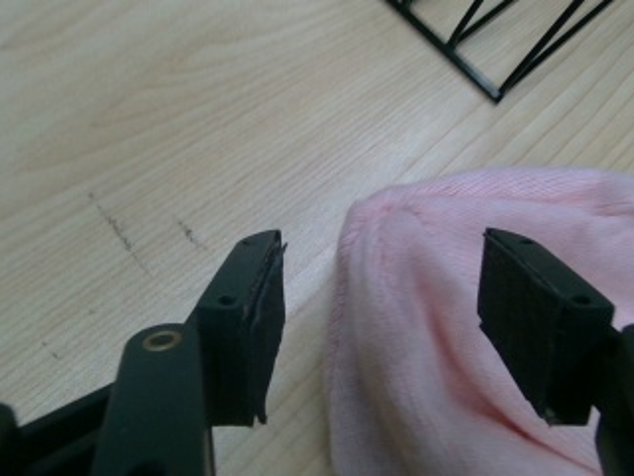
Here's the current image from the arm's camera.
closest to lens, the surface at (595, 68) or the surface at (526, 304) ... surface at (526, 304)
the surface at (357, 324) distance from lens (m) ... 0.158
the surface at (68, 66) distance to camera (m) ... 0.191
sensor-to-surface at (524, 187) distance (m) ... 0.175
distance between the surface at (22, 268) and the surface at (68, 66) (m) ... 0.089
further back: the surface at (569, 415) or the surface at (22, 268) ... surface at (22, 268)
